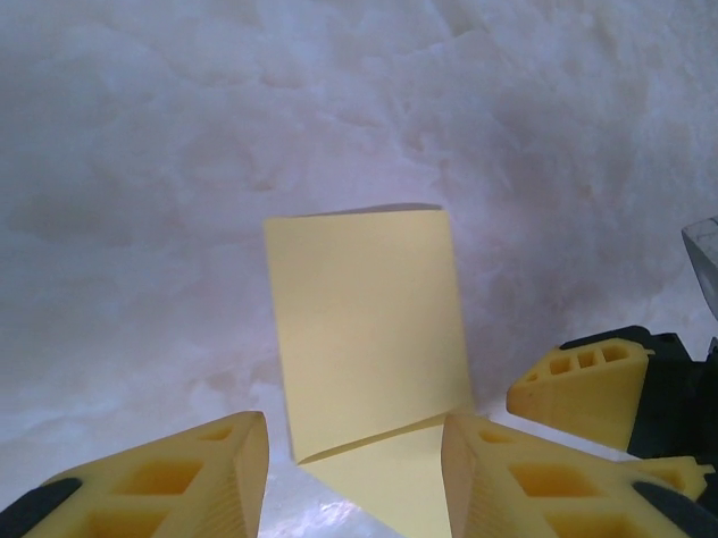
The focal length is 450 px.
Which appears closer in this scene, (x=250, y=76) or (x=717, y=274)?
(x=717, y=274)

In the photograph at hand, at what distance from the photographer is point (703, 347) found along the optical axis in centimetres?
39.4

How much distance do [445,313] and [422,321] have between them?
16 millimetres

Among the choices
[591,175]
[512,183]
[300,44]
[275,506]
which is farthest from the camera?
[591,175]

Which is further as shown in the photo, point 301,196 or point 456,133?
point 456,133

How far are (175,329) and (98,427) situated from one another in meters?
0.04

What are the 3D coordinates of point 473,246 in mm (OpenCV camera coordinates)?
(61, -12, 241)

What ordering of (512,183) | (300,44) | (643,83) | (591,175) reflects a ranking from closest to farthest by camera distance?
(300,44)
(512,183)
(591,175)
(643,83)

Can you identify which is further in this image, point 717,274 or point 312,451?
point 312,451

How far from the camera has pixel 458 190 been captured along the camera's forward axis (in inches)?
9.38

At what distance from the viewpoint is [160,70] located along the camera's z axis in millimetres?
159

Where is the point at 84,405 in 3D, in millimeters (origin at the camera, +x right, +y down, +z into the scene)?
(-86, 43, 137)

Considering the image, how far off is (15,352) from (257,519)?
9.5cm

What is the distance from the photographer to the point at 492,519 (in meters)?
0.06

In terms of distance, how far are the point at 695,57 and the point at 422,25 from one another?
1.199 ft

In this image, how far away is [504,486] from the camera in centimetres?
6.3

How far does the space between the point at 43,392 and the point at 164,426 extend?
38 mm

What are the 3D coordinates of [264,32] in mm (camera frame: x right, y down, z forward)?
(-39, -98, 183)

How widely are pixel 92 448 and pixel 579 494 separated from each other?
0.456 feet

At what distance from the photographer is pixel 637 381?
0.19 meters

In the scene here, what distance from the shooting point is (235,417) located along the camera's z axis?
86mm

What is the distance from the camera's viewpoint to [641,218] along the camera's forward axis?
1.146 feet

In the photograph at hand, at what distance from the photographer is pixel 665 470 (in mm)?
148
